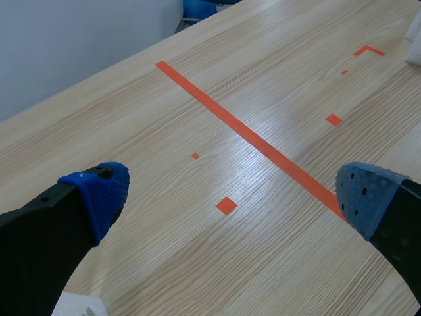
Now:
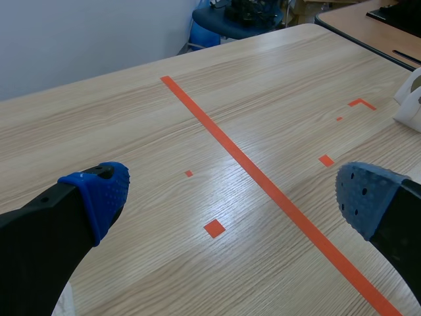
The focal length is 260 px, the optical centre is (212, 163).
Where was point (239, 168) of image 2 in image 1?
[244, 142]
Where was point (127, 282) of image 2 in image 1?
[152, 266]
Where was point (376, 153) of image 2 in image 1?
[388, 102]
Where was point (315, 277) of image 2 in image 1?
[331, 239]
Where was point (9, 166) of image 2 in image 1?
[30, 176]
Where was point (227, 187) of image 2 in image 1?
[235, 164]
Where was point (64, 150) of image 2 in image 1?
[76, 153]
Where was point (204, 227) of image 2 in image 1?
[216, 206]
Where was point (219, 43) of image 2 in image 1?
[215, 11]
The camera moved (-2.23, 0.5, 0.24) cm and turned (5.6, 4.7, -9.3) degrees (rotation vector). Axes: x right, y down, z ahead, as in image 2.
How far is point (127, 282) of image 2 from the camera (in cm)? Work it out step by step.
Same point in image 1: (152, 266)
Lens distortion: small
Corrected for the turn = (152, 266) rotated by (-5.6, -4.7, 9.3) degrees = (107, 286)
Disparity in x = 107 − 127 = -20 px
Pixels from centre = 107 − 212 = -105 px
Depth = (focal length × move right − pixels from centre × move ahead) / disparity = (260 × (-2.23) − (-105) × 0.24) / (-20) = (-579.8 − (-25.2)) / (-20) = -554.6 / (-20) = 27.7 cm
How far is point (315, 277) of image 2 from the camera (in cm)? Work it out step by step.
Same point in image 1: (331, 239)
Lens distortion: small
Corrected for the turn = (331, 239) rotated by (-5.6, -4.7, 9.3) degrees = (294, 281)
Disparity in x = 294 − 315 = -21 px
Pixels from centre = 294 − 212 = 82 px
Depth = (focal length × move right − pixels from centre × move ahead) / disparity = (260 × (-2.23) − 82 × 0.24) / (-21) = (-579.8 − 19.68) / (-21) = -599.48 / (-21) = 28.5 cm
